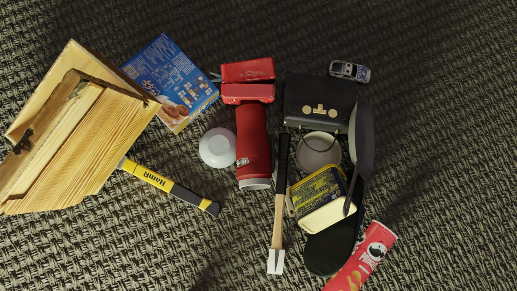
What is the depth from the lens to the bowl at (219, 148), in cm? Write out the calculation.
Opposite edges: (217, 127), (217, 168)
True span across the view ≈ 10.3 cm
Span in pixels = 168 - 127 = 41 px
Focal length ≈ 370 px
Distance from the camera = focal length * true span / span in pixels = 370 * 10.3 / 41 = 93.0 cm
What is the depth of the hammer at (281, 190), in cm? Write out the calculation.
Opposite edges: (287, 133), (274, 274)
True span across the view ≈ 33.5 cm
Span in pixels = sqrt((287 - 274)^2 + (274 - 133)^2) = 142 px
Distance from the camera = focal length * true span / span in pixels = 370 * 33.5 / 142 = 87.3 cm
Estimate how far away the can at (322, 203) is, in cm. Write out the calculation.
Opposite edges: (295, 213), (348, 184)
True span across the view ≈ 13.9 cm
Span in pixels = sqrt((348 - 295)^2 + (213 - 184)^2) = 60 px
Distance from the camera = focal length * true span / span in pixels = 370 * 13.9 / 60 = 85.7 cm
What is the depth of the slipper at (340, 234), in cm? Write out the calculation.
Opposite edges: (363, 189), (303, 261)
True span across the view ≈ 22.5 cm
Span in pixels = sqrt((363 - 303)^2 + (261 - 189)^2) = 94 px
Distance from the camera = focal length * true span / span in pixels = 370 * 22.5 / 94 = 88.6 cm
